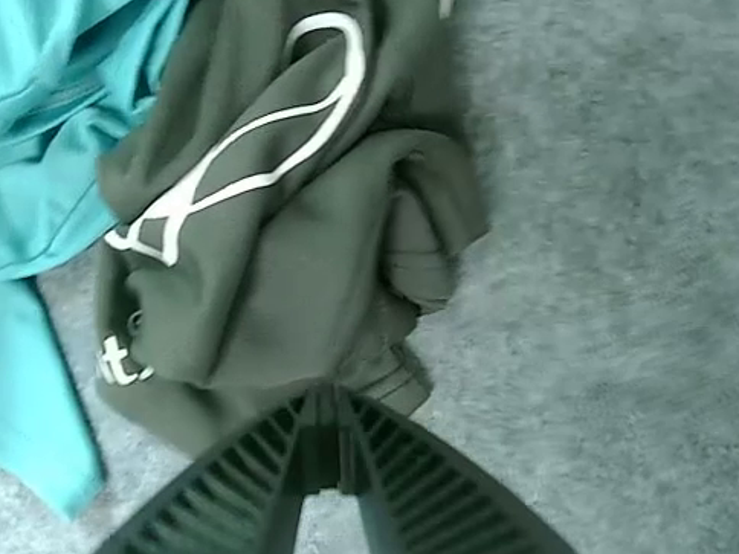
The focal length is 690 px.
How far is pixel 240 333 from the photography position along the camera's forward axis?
7.97 inches

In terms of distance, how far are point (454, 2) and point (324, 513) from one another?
178mm

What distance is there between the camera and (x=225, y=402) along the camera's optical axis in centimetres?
22.2

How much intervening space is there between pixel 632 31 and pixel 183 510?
20.5 cm

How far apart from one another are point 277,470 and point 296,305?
9.9cm

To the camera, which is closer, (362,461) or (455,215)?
(362,461)

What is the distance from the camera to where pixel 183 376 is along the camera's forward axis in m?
0.20

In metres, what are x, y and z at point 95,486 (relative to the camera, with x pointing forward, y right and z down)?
(0.243, -0.096, 0.073)

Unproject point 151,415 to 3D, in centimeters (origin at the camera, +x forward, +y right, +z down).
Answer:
(22.5, -7.1, 4.5)

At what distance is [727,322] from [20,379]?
0.809ft

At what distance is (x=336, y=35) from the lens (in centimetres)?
20.4

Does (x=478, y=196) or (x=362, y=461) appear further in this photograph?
(x=478, y=196)

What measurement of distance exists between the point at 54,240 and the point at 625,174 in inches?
7.58

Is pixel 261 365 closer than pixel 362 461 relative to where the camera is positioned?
No

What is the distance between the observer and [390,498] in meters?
0.10

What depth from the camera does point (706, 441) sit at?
0.832ft

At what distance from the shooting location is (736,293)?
0.794 ft

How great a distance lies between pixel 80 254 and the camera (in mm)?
239

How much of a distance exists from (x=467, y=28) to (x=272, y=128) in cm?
7.8

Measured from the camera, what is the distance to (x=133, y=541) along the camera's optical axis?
0.09 meters

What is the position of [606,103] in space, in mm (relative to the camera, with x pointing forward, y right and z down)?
(231, 79, -58)
